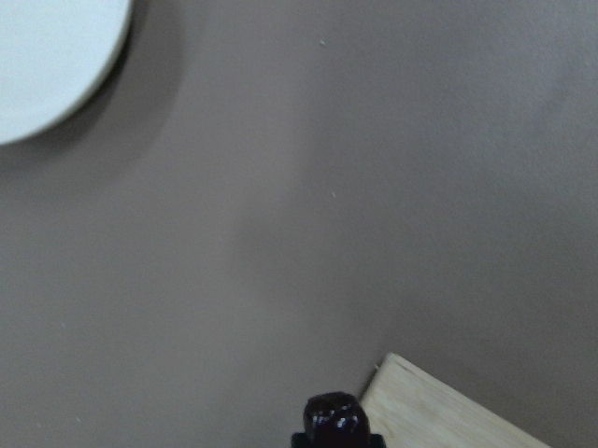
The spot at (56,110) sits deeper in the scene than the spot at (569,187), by 47 millimeters.
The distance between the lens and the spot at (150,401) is 295 millimeters.
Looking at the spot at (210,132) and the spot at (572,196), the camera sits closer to the spot at (572,196).
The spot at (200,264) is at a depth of 294 millimeters.
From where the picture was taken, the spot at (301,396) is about 278 millimeters away.
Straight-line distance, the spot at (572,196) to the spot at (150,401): 301 millimeters.
